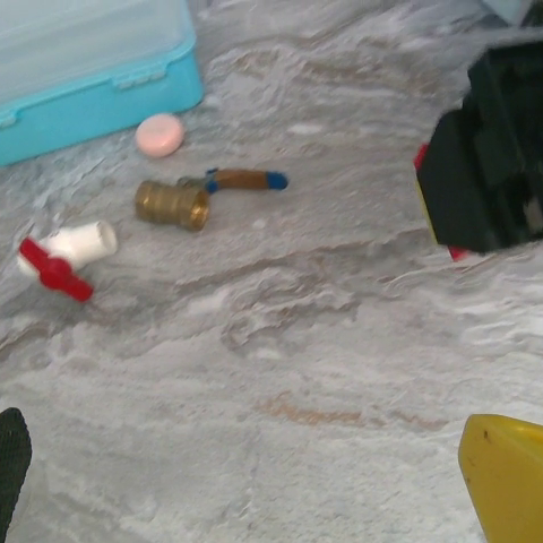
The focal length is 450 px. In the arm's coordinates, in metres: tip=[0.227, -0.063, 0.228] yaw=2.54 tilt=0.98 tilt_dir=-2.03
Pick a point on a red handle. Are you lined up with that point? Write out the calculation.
Red handle: at (58, 276)
Going straight down, the gripper lands at: (310, 494)
Gap right in the picture ≈ -0.182 m
Gap up in the picture ≈ 0.155 m
Picture right, in the arm's axes = (cos(yaw), sin(yaw)) = (cos(2.54), sin(2.54)) = (-0.824, 0.566)
Picture up, in the arm's axes = (-sin(yaw), cos(yaw)) = (-0.566, -0.824)
Move = gap right · picture right + gap up · picture up = -0.182 · (-0.824, 0.566) + 0.155 · (-0.566, -0.824) = (0.062, -0.231) m
Target = tip + move = (0.227, -0.063) + (0.062, -0.231) = (0.289, -0.294) m
Distance to move = √(0.062² + (-0.231)²) = 0.239 m
Lined up (within 0.02 m)? 0.239 ≥ 0.02, so no
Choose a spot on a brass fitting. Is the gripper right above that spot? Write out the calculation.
Brass fitting: at (161, 204)
Going straight down, the gripper lands at: (310, 494)
Gap right in the picture ≈ -0.104 m
Gap up in the picture ≈ 0.220 m
Picture right, in the arm's axes = (cos(yaw), sin(yaw)) = (cos(2.54), sin(2.54)) = (-0.824, 0.566)
Picture up, in the arm's axes = (-sin(yaw), cos(yaw)) = (-0.566, -0.824)
Move = gap right · picture right + gap up · picture up = -0.104 · (-0.824, 0.566) + 0.220 · (-0.566, -0.824) = (-0.039, -0.240) m
Target = tip + move = (0.227, -0.063) + (-0.039, -0.240) = (0.188, -0.303) m
Distance to move = √((-0.039)² + (-0.240)²) = 0.243 m
Lined up (within 0.02 m)? 0.243 ≥ 0.02, so no
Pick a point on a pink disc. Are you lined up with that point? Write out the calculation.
Pink disc: at (161, 135)
Going straight down, the gripper lands at: (310, 494)
Gap right in the picture ≈ -0.116 m
Gap up in the picture ≈ 0.316 m
Picture right, in the arm's axes = (cos(yaw), sin(yaw)) = (cos(2.54), sin(2.54)) = (-0.824, 0.566)
Picture up, in the arm's axes = (-sin(yaw), cos(yaw)) = (-0.566, -0.824)
Move = gap right · picture right + gap up · picture up = -0.116 · (-0.824, 0.566) + 0.316 · (-0.566, -0.824) = (-0.083, -0.326) m
Target = tip + move = (0.227, -0.063) + (-0.083, -0.326) = (0.144, -0.389) m
Distance to move = √((-0.083)² + (-0.326)²) = 0.336 m
Lined up (within 0.02 m)? 0.336 ≥ 0.02, so no
